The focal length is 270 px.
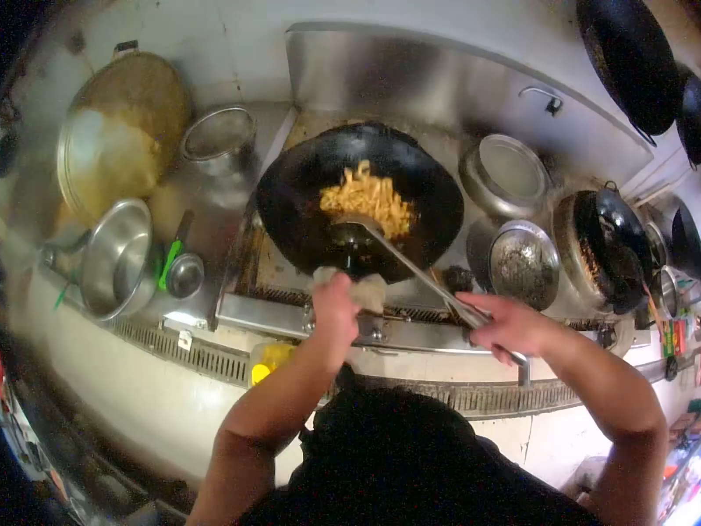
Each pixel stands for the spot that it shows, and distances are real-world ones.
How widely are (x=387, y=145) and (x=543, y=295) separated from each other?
67.2 centimetres

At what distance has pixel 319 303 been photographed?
0.413 meters

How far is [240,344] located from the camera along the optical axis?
1.327m

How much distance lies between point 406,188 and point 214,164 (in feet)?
2.076

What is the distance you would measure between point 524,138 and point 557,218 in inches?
13.33

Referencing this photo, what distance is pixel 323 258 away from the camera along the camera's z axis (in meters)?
0.723

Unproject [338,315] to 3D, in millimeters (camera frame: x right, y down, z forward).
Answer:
(-18, 76, 387)

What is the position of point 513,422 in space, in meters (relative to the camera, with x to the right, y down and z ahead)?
(0.935, 0.958, 1.167)

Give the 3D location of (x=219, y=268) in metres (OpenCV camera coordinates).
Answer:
(-0.385, 0.016, 0.724)

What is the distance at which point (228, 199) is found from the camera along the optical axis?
0.791m

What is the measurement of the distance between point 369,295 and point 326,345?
4.41 inches

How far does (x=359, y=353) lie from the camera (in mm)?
1380

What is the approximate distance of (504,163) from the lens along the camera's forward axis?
787mm

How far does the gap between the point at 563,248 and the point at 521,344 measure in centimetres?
75.2

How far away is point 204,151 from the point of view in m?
0.771

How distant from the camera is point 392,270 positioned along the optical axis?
65.4 centimetres

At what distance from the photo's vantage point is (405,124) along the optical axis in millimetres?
995
